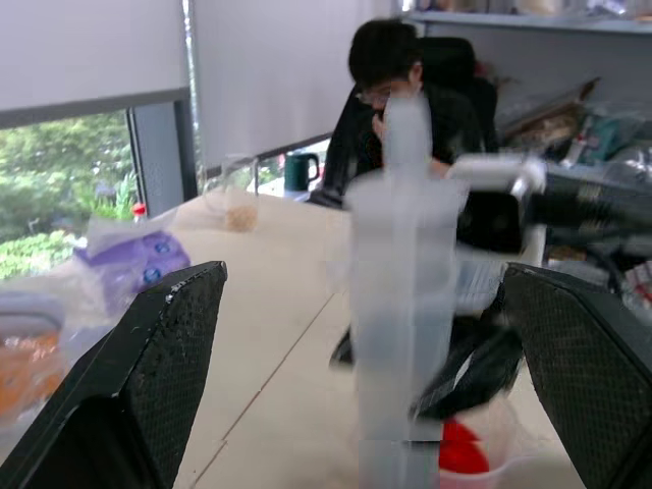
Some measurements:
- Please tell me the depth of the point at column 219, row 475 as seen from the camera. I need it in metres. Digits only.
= 0.314
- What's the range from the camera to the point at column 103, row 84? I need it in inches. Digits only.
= 33.1
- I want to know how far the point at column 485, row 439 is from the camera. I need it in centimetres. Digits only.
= 29.3
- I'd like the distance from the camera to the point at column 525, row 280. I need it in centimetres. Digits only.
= 8.9
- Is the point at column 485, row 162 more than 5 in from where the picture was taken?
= Yep
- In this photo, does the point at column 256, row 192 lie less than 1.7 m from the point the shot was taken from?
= Yep
